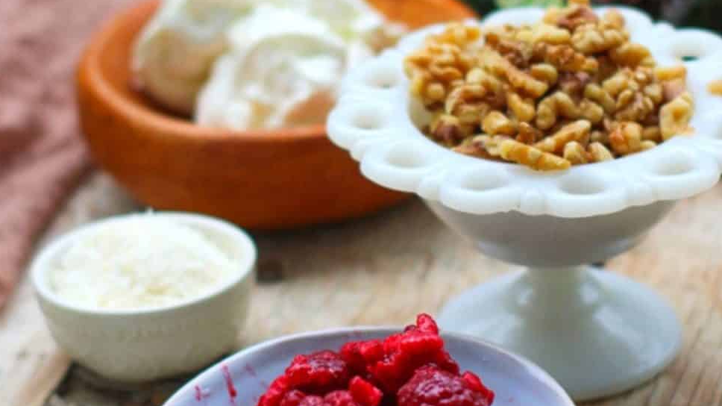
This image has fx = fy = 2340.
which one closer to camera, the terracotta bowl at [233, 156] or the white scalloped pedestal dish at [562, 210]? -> the white scalloped pedestal dish
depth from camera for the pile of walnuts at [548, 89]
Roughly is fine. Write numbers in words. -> eighty-two centimetres
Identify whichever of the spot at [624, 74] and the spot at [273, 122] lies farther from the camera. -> the spot at [273, 122]
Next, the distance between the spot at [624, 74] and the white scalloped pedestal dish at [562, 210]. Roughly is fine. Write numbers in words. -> eight centimetres
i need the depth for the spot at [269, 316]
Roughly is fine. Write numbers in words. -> ninety-two centimetres
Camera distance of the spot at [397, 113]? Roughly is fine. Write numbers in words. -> eighty-three centimetres
